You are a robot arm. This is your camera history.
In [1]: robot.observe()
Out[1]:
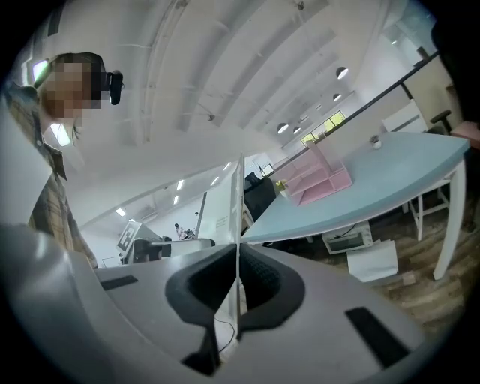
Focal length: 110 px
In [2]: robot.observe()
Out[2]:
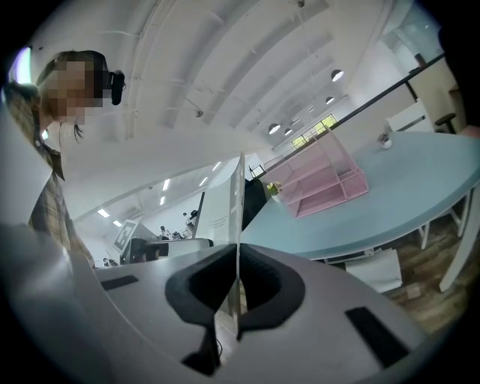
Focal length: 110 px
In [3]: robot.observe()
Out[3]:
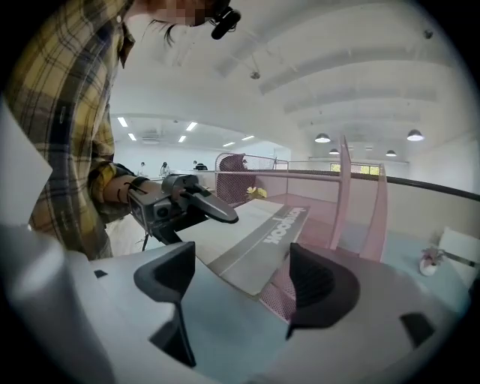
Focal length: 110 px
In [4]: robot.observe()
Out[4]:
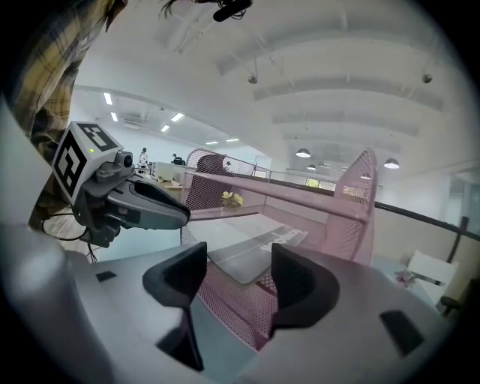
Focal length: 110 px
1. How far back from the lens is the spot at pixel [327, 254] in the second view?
239 mm
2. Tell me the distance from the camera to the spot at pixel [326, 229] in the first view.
364 mm
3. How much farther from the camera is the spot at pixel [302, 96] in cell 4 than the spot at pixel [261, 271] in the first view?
2458 mm
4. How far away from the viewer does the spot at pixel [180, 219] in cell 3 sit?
169 mm
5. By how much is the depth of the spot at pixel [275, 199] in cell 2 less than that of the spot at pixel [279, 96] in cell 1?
2891 mm
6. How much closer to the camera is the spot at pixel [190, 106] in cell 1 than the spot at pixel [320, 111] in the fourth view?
367 mm
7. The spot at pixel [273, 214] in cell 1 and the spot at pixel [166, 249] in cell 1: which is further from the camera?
the spot at pixel [273, 214] in cell 1
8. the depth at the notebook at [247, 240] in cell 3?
122 mm
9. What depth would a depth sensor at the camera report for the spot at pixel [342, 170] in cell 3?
75 mm
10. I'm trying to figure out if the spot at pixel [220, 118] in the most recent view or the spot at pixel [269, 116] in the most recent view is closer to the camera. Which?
the spot at pixel [220, 118] in the most recent view
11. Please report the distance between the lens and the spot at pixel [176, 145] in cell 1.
2912 mm
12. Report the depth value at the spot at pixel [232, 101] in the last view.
2803 mm
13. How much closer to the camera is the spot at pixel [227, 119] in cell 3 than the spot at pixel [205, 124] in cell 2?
591 mm
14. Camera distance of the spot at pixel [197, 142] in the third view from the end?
3408 mm
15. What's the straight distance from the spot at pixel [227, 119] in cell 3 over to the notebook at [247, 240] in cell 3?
3539 mm
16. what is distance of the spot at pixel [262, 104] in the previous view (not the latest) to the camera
3184 mm
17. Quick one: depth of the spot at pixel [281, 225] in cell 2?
503 mm
